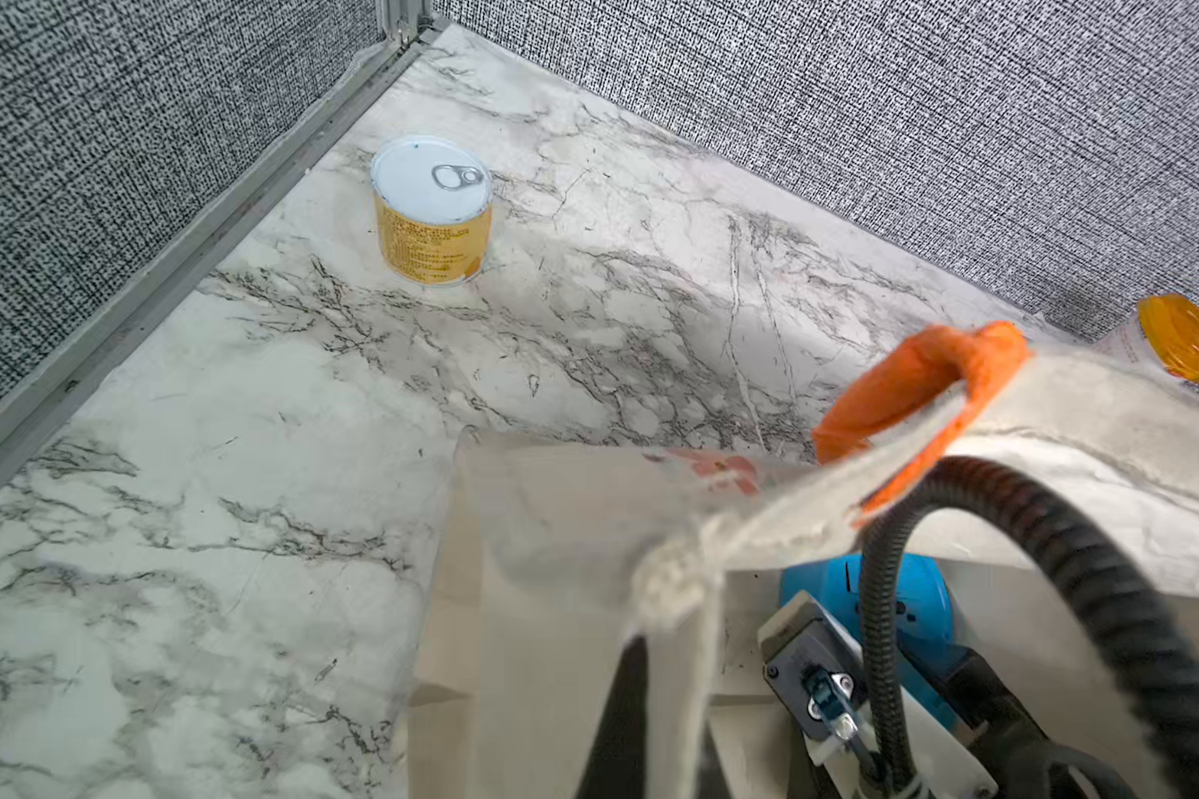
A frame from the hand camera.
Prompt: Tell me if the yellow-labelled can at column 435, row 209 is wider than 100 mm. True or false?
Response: False.

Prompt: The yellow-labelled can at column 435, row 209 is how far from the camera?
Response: It's about 32.4 cm away.

